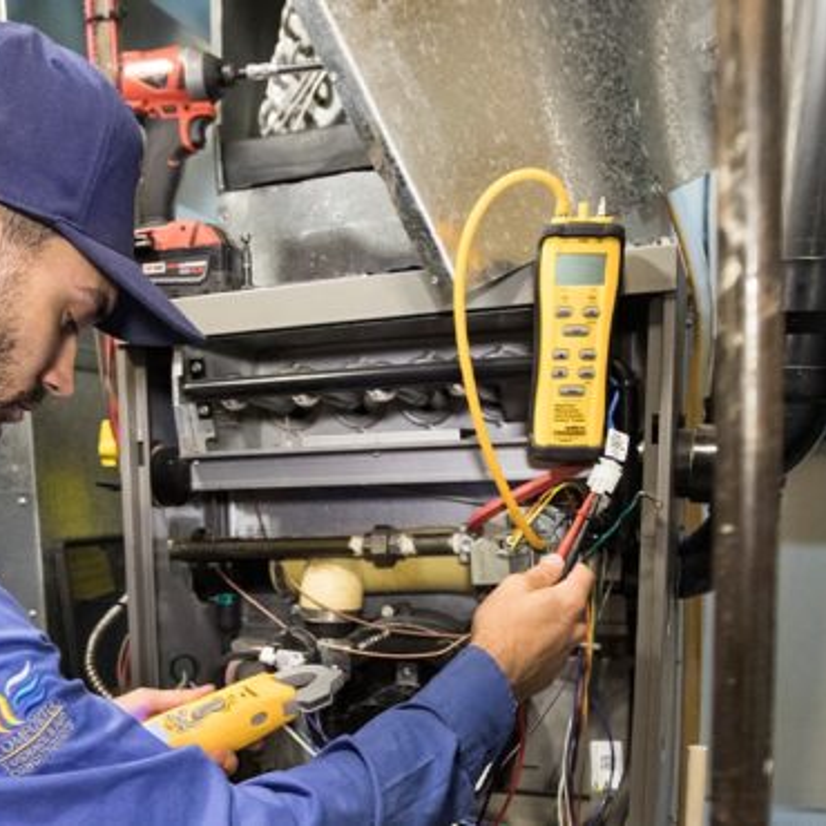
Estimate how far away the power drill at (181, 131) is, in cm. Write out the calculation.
Opposite edges: (186, 45), (186, 289)
Actual span ≈ 35.2 cm
Span in the image = 289 − 45 = 244 px
Focal length ≈ 780 px
Depth = focal length × actual span ÷ span in the image = 780 × 35.2 ÷ 244 = 112.5 cm
